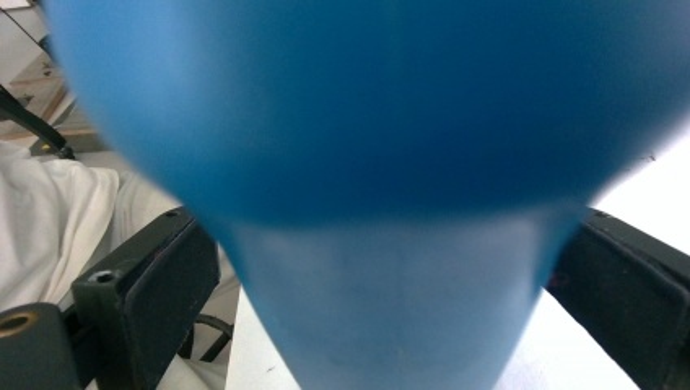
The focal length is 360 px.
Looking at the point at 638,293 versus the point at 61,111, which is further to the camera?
the point at 61,111

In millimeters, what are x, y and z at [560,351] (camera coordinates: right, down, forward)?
(91, 67, 148)

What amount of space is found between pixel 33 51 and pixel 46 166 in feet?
7.017

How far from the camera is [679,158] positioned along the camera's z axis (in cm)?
20.7

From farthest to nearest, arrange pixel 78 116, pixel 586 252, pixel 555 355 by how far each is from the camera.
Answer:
pixel 78 116
pixel 555 355
pixel 586 252

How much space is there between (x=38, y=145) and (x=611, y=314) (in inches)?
65.26

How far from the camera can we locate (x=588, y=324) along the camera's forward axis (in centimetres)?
7.8

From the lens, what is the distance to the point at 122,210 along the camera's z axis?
0.384 metres

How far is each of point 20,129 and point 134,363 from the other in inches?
64.38

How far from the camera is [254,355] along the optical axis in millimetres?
163

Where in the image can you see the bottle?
[391,163]

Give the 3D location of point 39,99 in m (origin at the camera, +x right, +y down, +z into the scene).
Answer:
(-1.361, -0.423, 1.569)

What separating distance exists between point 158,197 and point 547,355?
393 millimetres

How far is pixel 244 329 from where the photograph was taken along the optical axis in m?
0.172

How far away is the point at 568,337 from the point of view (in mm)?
152

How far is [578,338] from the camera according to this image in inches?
5.94

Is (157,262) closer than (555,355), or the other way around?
(157,262)

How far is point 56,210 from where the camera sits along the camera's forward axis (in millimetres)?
339
